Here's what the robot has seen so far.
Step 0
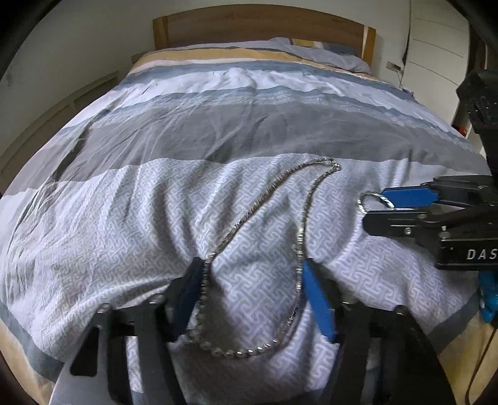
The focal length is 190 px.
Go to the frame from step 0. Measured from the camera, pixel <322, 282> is 0.085 metres away.
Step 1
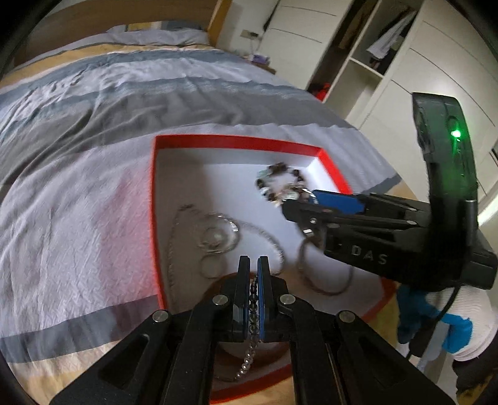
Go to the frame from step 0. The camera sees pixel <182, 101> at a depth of 0.283 metres.
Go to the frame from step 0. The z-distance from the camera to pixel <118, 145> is 0.191 metres.
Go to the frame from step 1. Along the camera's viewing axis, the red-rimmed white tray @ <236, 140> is 0.190 metres out.
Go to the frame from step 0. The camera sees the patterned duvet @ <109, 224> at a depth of 0.113 metres.
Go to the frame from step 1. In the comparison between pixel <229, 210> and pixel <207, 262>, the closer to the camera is pixel <207, 262>.
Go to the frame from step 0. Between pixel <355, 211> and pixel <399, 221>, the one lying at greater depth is pixel <355, 211>.
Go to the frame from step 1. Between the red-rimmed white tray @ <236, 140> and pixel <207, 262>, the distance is 0.123 metres.
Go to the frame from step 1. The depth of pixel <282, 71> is 1.337 metres.
